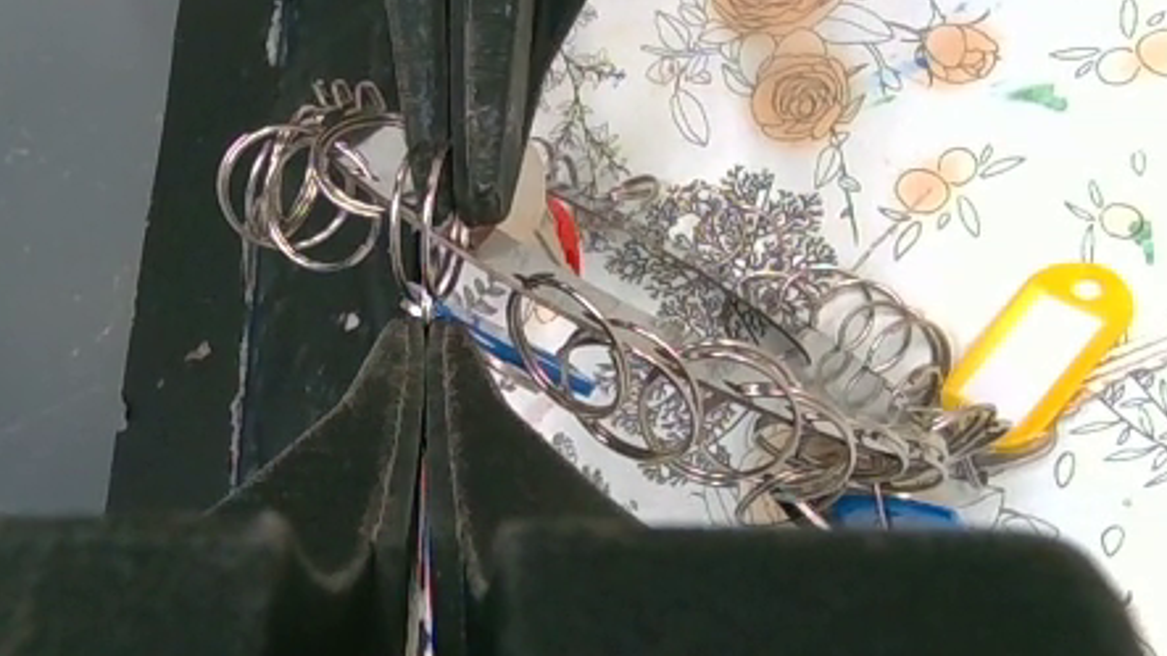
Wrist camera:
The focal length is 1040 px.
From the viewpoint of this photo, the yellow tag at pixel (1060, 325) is 23 cm away.
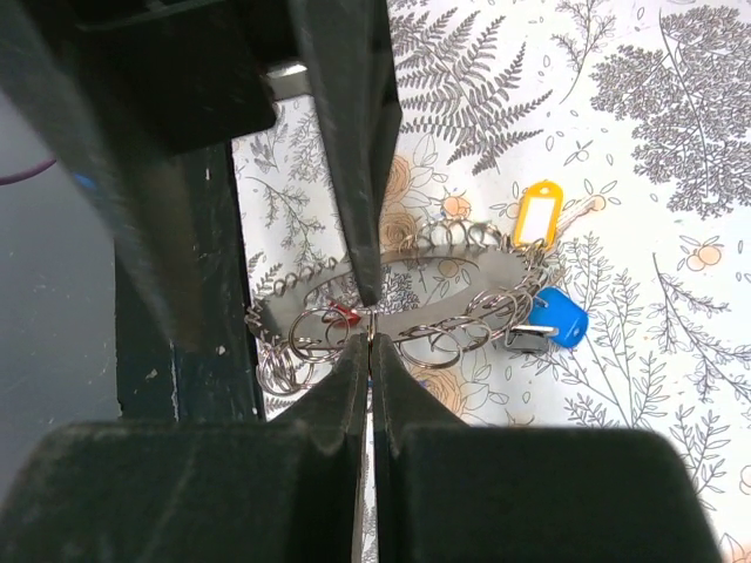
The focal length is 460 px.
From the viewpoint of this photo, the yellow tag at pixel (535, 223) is 27 cm away.
